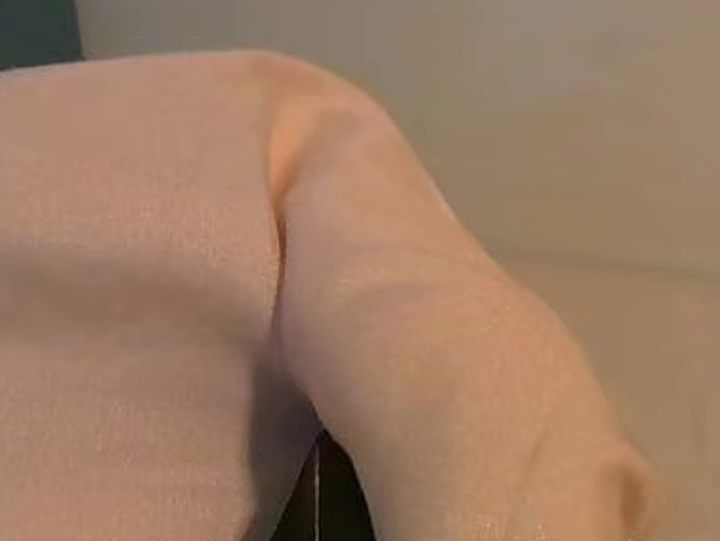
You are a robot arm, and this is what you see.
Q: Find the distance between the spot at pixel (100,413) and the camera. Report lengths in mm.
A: 96
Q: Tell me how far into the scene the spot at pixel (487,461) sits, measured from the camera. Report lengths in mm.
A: 69
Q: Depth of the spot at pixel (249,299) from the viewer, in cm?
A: 10.0
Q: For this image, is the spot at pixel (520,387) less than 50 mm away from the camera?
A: no
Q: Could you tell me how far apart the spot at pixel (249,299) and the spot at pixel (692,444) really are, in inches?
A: 26.7
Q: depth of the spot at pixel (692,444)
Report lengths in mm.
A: 689
